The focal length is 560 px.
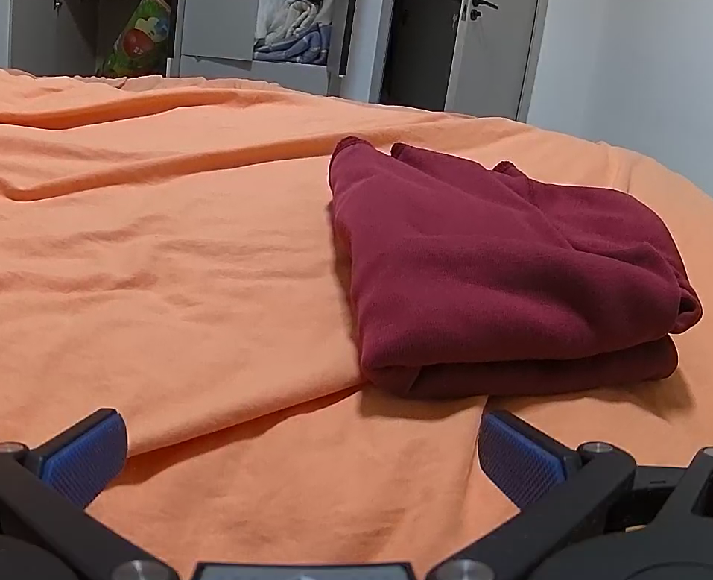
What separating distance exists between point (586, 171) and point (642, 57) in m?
2.256

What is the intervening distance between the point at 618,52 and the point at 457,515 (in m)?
3.124

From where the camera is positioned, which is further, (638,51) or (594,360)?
(638,51)

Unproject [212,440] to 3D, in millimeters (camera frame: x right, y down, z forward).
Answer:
(-53, 57, 197)

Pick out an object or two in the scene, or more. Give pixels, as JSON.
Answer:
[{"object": "bed", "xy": [1, 249]}]

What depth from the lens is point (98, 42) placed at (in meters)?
3.191

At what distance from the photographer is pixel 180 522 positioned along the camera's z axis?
0.165 metres

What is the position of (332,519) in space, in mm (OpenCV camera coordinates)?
(-7, 78, 177)

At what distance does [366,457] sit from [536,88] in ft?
10.478

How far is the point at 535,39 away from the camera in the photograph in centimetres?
281.3

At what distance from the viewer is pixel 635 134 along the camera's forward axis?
2.492 meters

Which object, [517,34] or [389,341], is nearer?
[389,341]

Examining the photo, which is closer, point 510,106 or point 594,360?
point 594,360

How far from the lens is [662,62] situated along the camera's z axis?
87.51 inches

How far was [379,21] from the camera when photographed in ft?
8.946

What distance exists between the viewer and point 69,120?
1.826ft

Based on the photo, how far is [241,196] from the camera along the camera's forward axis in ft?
1.415

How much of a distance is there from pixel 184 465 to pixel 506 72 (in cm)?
296.9
